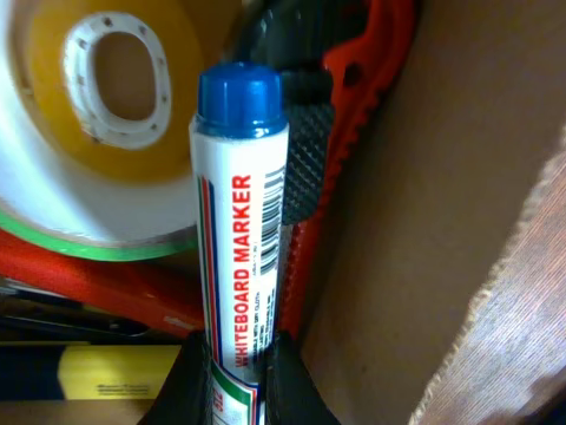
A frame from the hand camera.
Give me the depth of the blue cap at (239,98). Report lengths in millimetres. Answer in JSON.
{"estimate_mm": 55}
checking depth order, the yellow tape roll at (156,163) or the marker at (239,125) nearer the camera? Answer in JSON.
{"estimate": "marker"}
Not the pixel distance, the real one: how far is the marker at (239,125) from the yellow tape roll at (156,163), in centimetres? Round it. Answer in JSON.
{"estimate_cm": 7}
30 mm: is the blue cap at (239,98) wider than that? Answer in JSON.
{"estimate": false}
